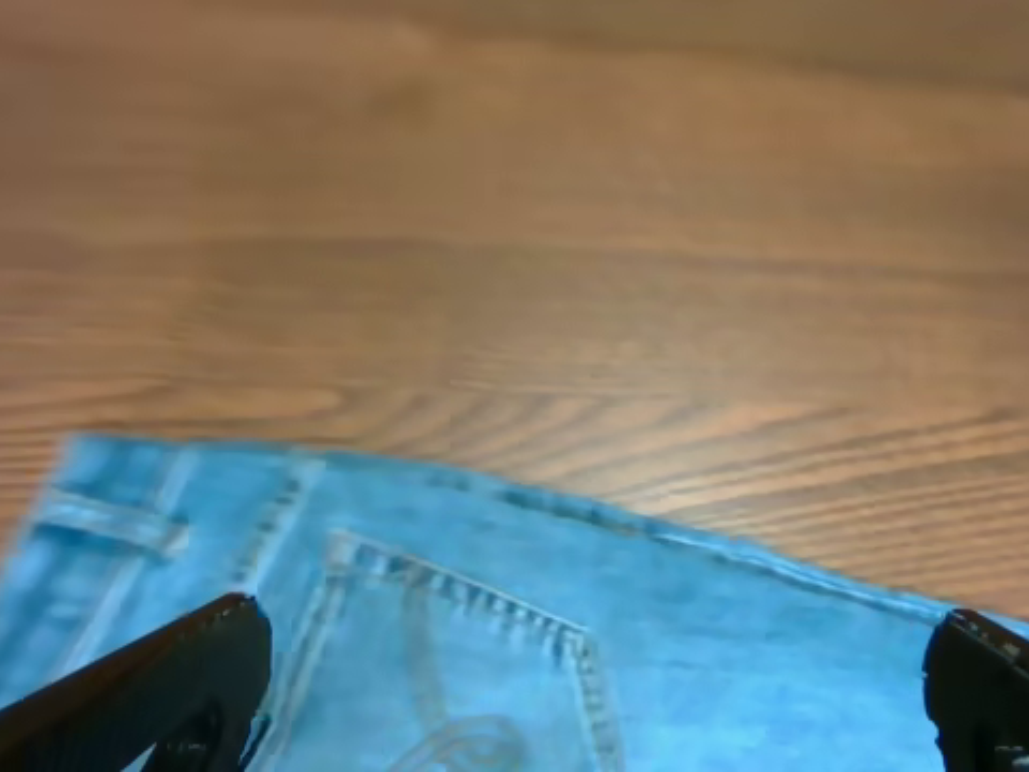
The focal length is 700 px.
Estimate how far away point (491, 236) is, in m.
0.386
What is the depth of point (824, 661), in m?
0.327
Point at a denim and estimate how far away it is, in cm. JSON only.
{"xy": [522, 629], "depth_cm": 29.6}
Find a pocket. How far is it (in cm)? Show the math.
Position in the image: (440, 678)
Opposite edges: (294, 650), (594, 655)
Span in the image = sqrt((594 - 294)^2 + (655 - 650)^2) = 300 px
Physical span: about 12.2 cm
Depth = focal length * physical span / span in the image = 700 * 12.2 / 300 = 28.5 cm
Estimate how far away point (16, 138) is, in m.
0.363
